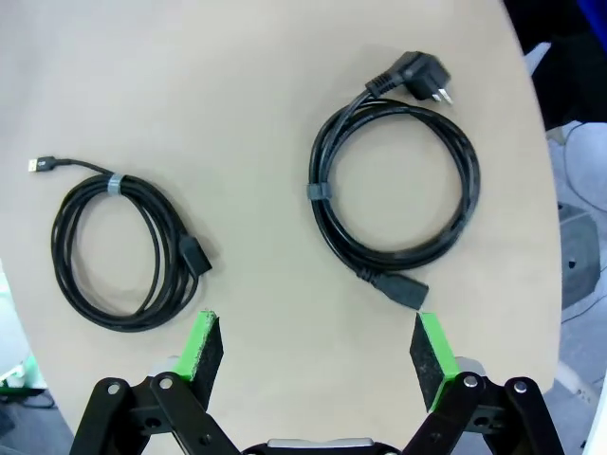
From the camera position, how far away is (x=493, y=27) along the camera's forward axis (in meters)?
0.254

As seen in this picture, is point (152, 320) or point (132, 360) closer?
point (152, 320)

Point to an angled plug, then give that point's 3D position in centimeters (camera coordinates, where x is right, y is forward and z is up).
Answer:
[417, 74], at (8.5, 23.2, 12.2)

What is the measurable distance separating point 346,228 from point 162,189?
0.519 ft

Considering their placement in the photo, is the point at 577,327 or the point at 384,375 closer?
the point at 384,375

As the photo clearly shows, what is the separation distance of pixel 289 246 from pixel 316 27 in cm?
18.9

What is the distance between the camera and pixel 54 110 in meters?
0.262

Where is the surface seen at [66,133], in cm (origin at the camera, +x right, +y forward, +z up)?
(-23.1, 26.5, 9.8)

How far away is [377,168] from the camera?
0.891 ft

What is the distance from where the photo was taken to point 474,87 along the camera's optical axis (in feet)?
0.861

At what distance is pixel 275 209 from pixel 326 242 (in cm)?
4.9

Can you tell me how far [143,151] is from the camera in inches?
10.57

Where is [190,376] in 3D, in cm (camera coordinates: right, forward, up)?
(-3.7, 10.0, -4.6)

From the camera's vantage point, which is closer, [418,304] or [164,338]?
[418,304]

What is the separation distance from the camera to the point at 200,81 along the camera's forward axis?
26.2cm

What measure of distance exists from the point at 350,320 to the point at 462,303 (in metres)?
0.105

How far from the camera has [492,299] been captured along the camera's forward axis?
0.939ft

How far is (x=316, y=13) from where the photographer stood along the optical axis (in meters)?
0.255
